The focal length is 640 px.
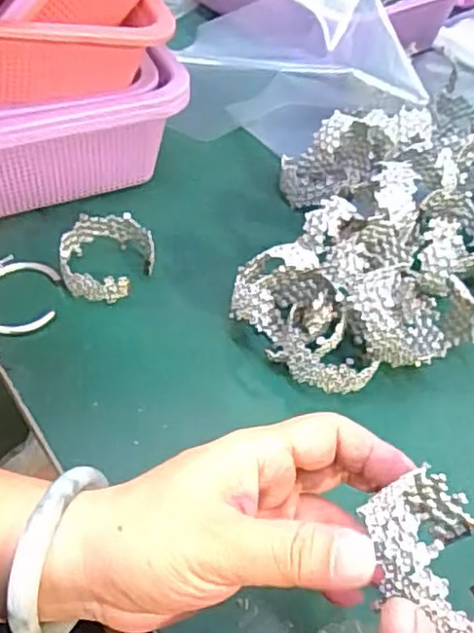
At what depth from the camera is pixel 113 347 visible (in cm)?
42.3

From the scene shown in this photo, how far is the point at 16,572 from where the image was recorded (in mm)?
225

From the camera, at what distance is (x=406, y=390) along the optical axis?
39.9 centimetres

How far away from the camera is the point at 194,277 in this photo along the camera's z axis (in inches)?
18.54

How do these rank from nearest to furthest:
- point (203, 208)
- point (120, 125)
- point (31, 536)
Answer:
1. point (31, 536)
2. point (120, 125)
3. point (203, 208)

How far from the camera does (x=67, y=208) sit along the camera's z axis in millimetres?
506

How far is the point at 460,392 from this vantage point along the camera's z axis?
40.0cm

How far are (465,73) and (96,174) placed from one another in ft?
1.485

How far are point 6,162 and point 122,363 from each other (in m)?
0.154

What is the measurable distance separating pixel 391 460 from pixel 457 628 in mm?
67

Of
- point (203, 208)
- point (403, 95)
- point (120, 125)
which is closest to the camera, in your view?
point (120, 125)

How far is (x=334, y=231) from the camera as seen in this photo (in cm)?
43.2

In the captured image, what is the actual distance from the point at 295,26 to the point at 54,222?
30.9cm

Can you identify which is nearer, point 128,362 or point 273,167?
point 128,362

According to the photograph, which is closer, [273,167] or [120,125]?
[120,125]

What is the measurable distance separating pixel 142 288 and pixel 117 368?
7.1 cm

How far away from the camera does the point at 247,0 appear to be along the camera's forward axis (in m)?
0.682

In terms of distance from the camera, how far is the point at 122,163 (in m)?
0.493

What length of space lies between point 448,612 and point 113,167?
39.2 centimetres

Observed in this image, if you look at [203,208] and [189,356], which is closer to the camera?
[189,356]

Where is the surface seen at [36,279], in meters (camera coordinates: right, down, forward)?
(-0.137, -0.024, 0.452)

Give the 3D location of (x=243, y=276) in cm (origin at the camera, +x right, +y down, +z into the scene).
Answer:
(0.5, -2.5, 41.3)

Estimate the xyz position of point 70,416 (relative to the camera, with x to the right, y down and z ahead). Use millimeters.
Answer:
(-98, 59, 381)
